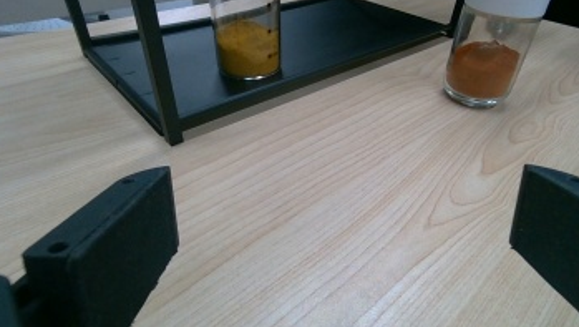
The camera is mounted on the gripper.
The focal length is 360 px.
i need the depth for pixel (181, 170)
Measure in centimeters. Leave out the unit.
24.6

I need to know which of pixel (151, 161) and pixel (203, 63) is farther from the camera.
pixel (203, 63)

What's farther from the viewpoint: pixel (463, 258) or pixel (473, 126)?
pixel (473, 126)

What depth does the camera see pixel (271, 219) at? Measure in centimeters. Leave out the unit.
21.3

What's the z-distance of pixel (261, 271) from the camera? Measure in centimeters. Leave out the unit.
18.6

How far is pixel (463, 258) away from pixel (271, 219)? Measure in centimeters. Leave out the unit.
10.9

